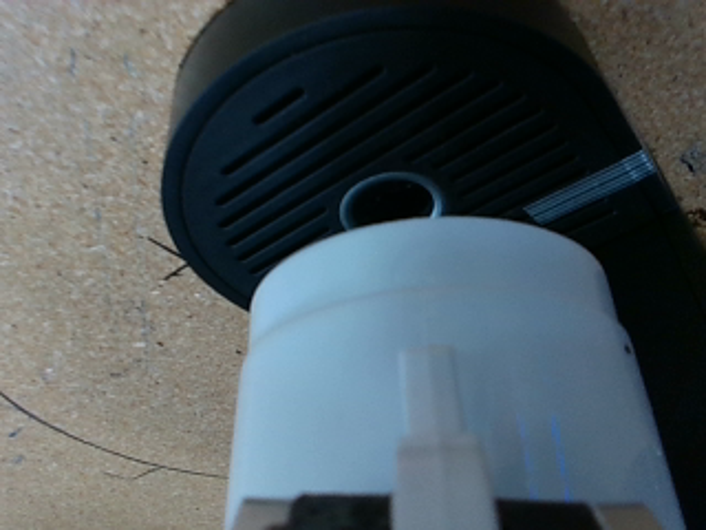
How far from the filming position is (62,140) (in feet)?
0.620

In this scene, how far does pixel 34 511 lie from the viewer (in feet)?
1.306

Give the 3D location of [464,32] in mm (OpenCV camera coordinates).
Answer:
(20, -47, 138)

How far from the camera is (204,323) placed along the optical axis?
0.860 feet

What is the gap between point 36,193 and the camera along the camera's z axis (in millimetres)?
203

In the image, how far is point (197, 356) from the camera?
0.280 m

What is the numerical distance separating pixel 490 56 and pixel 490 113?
0.015 metres

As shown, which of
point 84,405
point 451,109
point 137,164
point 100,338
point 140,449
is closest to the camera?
point 451,109

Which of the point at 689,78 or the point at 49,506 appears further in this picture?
the point at 49,506

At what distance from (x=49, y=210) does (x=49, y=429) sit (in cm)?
15.4

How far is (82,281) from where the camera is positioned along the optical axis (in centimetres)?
23.7

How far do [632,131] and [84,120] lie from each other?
0.464 ft

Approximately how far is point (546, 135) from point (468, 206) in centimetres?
2.8

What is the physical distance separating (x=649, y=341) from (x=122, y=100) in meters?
0.150

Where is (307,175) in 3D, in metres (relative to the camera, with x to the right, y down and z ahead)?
(-0.014, -0.022, 0.165)

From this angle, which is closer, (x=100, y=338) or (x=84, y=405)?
(x=100, y=338)

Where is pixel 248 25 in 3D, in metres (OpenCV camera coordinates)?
(-0.025, -0.051, 0.146)

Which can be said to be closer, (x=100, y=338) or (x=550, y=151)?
(x=550, y=151)

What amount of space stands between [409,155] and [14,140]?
11.1 cm

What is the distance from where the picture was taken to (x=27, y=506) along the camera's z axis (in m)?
0.391

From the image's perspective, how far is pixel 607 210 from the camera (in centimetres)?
18.3

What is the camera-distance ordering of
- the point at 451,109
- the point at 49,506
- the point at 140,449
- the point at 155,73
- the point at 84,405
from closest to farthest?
the point at 451,109, the point at 155,73, the point at 84,405, the point at 140,449, the point at 49,506

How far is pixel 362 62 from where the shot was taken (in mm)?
141
